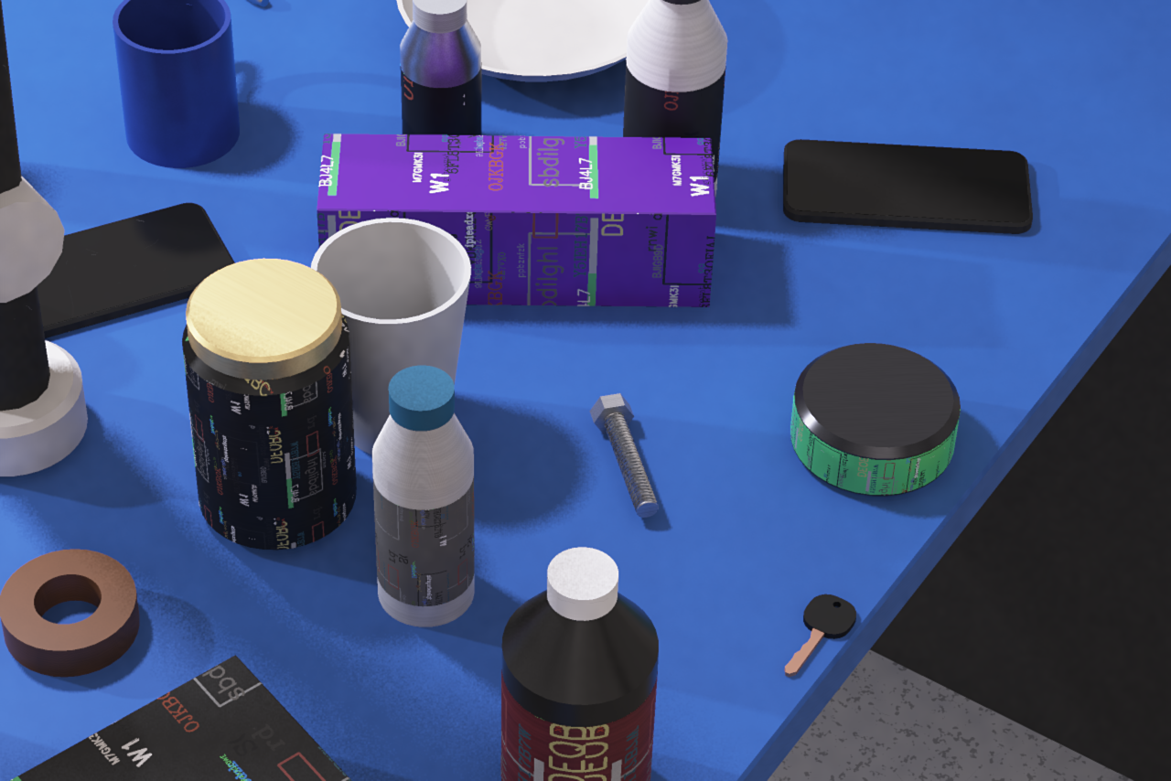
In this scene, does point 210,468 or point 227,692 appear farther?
point 210,468

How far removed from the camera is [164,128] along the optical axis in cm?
155.5

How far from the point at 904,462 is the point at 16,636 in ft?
1.454

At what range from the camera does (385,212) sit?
4.756 feet

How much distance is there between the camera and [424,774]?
1264 millimetres

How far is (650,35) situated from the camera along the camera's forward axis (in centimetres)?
147.8

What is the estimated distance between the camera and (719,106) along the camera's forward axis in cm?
151.5

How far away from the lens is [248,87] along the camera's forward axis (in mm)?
1631

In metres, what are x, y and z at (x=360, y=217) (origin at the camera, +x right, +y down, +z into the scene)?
(-0.119, -0.092, 1.452)

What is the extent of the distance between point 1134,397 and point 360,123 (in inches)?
31.13

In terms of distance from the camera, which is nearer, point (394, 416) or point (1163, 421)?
point (394, 416)

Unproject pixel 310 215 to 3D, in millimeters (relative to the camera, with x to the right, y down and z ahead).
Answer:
(-155, -99, 1548)

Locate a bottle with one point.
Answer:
(424, 502)

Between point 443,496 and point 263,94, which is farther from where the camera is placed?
point 263,94

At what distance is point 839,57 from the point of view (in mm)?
1666

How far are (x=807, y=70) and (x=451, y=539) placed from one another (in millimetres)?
490

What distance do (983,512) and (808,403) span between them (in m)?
0.952

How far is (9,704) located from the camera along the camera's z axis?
128.8 cm
